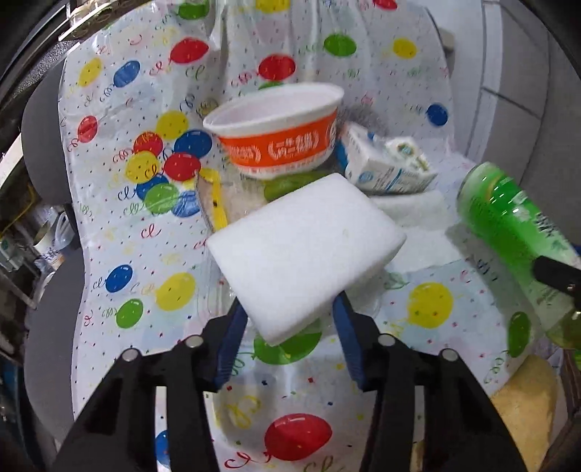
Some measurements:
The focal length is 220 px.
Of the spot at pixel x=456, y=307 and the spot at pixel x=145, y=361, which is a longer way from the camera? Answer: spot at pixel x=456, y=307
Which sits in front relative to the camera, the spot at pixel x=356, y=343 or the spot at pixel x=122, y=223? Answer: spot at pixel x=356, y=343
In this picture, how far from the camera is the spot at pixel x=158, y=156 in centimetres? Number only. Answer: 24.8
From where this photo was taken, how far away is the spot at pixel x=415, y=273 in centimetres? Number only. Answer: 18.0
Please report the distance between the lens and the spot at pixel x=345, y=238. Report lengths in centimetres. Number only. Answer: 12.6
